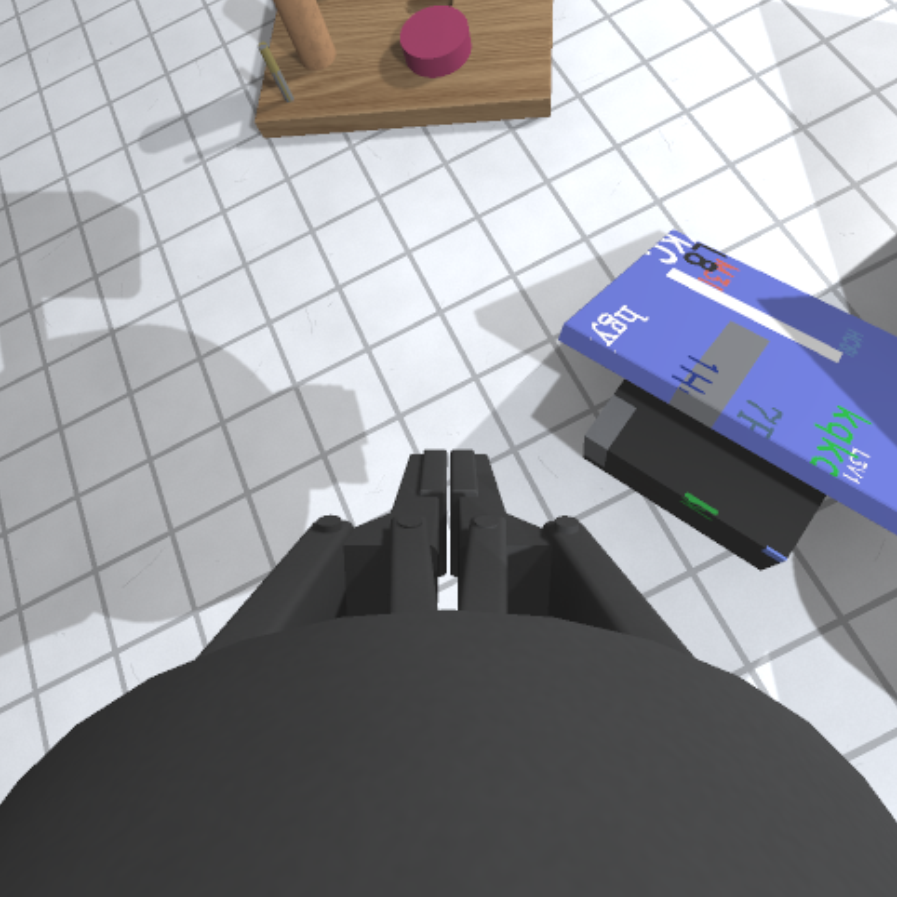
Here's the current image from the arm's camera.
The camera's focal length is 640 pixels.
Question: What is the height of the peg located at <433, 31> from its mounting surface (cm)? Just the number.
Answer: 1.0

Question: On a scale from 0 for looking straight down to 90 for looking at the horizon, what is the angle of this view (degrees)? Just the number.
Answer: 20

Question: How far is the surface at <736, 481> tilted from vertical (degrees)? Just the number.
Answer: 90

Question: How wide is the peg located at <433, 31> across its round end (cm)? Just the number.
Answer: 3.2

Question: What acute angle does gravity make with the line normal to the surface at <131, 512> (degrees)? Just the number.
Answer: 0

